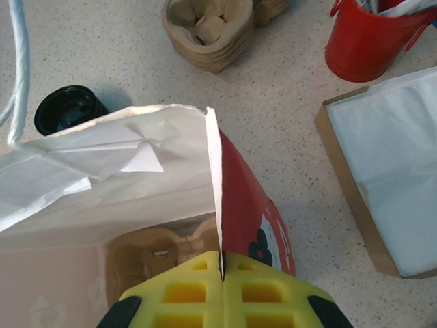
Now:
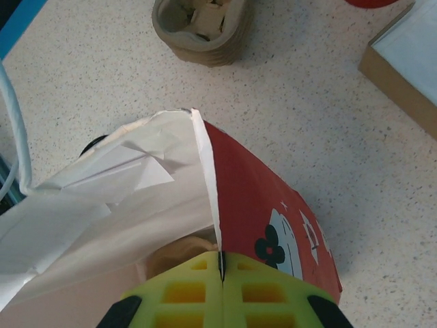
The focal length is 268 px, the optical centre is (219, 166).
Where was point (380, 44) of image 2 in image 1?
[332, 107]
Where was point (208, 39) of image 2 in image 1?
[204, 44]
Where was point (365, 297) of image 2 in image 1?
hidden
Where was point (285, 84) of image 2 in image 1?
[253, 109]
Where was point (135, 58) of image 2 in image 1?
[140, 34]
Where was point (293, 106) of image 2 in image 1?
[252, 130]
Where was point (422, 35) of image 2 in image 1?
[364, 115]
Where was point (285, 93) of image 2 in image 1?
[250, 116]
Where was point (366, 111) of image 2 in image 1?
[306, 158]
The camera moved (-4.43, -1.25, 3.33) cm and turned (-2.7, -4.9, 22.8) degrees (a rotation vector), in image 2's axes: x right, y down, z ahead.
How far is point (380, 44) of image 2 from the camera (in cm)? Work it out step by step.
In image 1: (332, 107)
Lens distortion: small
With the camera's turn undone = (332, 107) rotated by (2.7, 4.9, -22.8) degrees = (325, 45)
Parallax in x = 325 - 380 = -55 px
Pixels from centre = 325 - 219 = 106 px
Depth = (focal length * move right - pixels from centre * move ahead) / parallax = (268 * (-4.43) - 106 * 3.33) / (-55) = (-1187.24 - 352.98) / (-55) = -1540.22 / (-55) = 28.0 cm
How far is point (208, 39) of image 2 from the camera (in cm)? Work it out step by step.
In image 1: (204, 44)
Lens distortion: small
With the camera's turn undone = (204, 44) rotated by (2.7, 4.9, -22.8) degrees = (177, 41)
Parallax in x = 177 - 208 = -31 px
Pixels from centre = 177 - 219 = -42 px
Depth = (focal length * move right - pixels from centre * move ahead) / parallax = (268 * (-4.43) - (-42) * 3.33) / (-31) = (-1187.24 - (-139.86)) / (-31) = -1047.38 / (-31) = 33.8 cm
